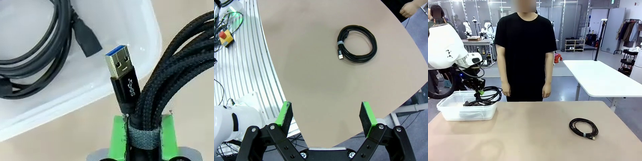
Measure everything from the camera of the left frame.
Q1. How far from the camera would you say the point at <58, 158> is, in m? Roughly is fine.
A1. 0.39 m.

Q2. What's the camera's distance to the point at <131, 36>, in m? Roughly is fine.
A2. 0.34 m.

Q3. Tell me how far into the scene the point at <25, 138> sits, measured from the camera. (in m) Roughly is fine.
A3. 0.39 m.

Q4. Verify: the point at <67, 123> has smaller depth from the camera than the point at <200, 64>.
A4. No.

